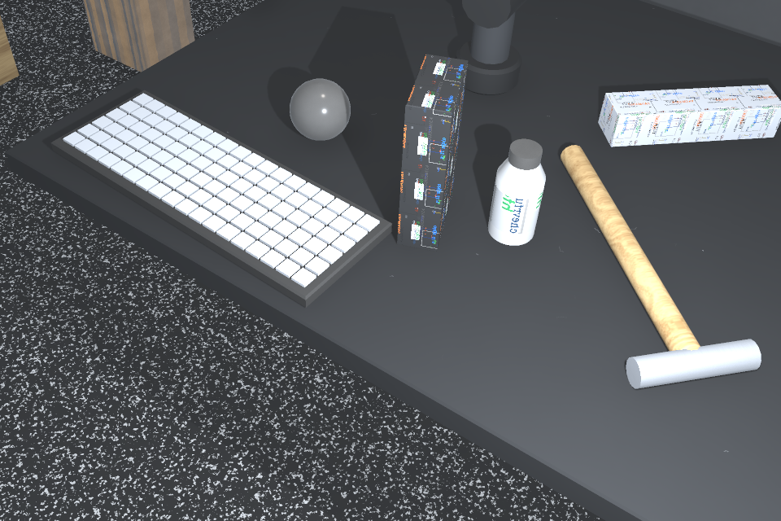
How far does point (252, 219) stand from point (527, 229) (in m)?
0.267

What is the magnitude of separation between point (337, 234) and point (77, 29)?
2.050m

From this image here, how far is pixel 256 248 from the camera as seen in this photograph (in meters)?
0.789

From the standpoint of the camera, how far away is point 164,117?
3.050 feet

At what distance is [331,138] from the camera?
940 millimetres

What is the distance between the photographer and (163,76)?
3.331 ft

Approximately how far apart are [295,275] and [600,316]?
280 mm

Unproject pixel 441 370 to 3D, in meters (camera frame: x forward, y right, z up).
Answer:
(0.718, 0.043, -0.094)

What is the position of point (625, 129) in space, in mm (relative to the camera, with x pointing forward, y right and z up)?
(933, 260, 145)

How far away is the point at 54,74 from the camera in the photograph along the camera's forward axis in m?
2.358

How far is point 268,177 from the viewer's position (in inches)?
33.98

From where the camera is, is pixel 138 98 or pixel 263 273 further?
pixel 138 98

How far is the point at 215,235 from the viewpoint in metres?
0.804

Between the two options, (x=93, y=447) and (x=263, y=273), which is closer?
(x=263, y=273)

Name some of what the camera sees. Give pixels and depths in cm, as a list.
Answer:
- bottle (517, 194): 78.3 cm
- box (430, 150): 73.6 cm

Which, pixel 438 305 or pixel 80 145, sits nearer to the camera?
pixel 438 305

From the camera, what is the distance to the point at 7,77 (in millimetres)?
2313

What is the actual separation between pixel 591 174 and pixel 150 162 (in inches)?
18.01
